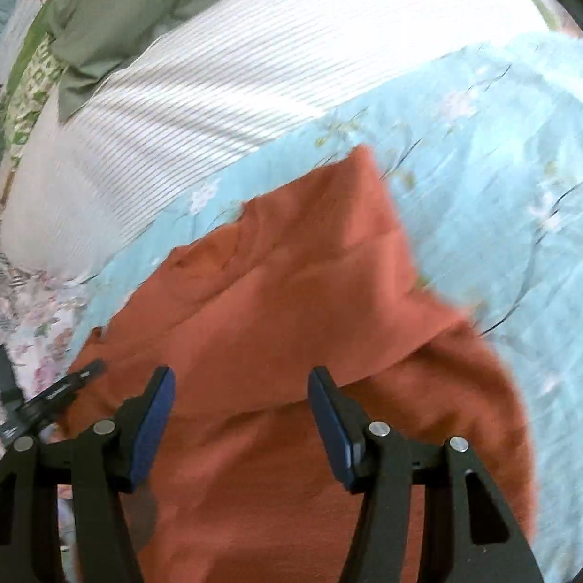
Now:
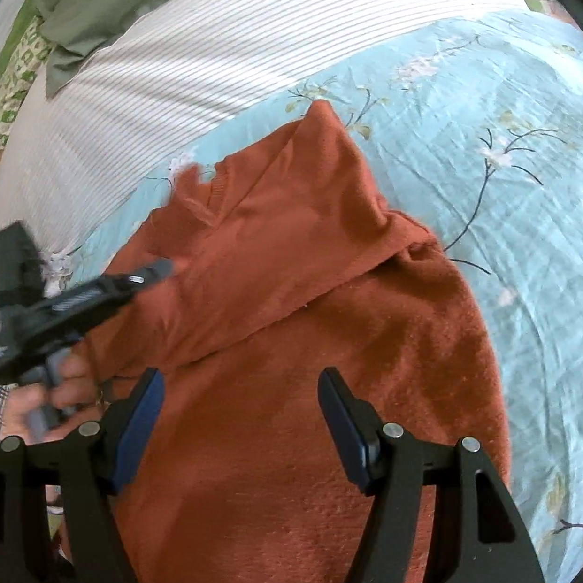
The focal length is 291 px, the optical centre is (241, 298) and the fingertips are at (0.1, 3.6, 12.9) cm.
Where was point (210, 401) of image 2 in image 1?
[243, 470]
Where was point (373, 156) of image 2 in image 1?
[418, 210]
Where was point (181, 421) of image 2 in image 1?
[212, 485]
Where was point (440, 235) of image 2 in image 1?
[490, 311]
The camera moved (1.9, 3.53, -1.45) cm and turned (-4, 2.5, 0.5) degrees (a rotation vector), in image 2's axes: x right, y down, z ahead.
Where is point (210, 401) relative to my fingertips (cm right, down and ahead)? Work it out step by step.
Same point in image 1: (243, 470)
Lens distortion: too large to triangulate
Depth ≈ 21.3 cm
Right of the camera ≈ -2.4 cm
Down from the camera ≈ 7.9 cm
Offset = (right, down, depth) - fingertips = (-2.4, 7.9, 21.3) - (0.1, 3.6, 12.9) = (-2.5, 4.3, 8.4) cm
Between the fingers? no
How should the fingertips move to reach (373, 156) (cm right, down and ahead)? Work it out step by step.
Same point in image 1: (418, 210)
Lens distortion: too large to triangulate
Depth ≈ 20.3 cm
Right of the camera ≈ 11.0 cm
Down from the camera ≈ -11.8 cm
Offset = (right, down, depth) - fingertips = (11.0, -11.8, 20.3) - (0.1, 3.6, 12.9) = (10.9, -15.4, 7.4) cm
Between the fingers? no
